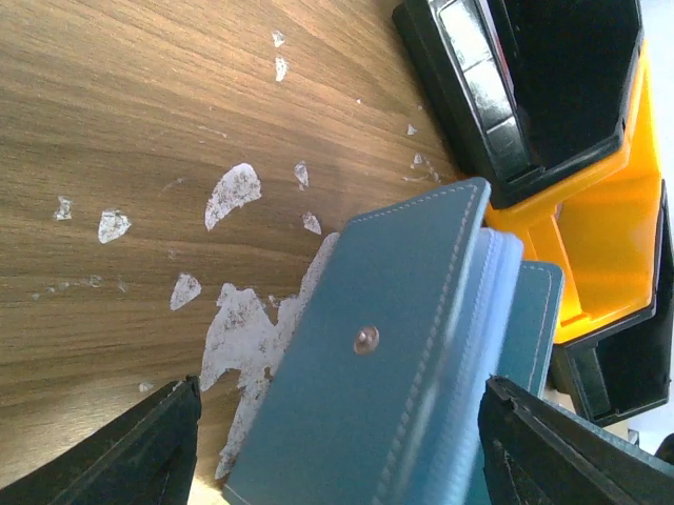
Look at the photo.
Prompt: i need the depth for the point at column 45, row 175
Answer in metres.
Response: I'd estimate 0.099 m.

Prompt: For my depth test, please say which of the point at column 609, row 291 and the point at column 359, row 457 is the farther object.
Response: The point at column 609, row 291 is the farther one.

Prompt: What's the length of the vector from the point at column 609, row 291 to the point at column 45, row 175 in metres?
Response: ~0.317 m

